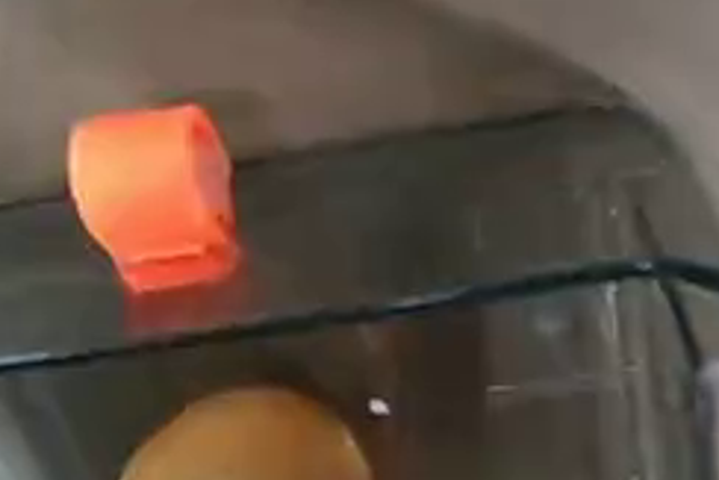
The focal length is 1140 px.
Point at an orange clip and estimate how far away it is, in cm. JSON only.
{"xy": [148, 172], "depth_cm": 12.7}
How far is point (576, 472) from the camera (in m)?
0.188
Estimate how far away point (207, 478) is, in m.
0.145
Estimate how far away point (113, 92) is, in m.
0.154
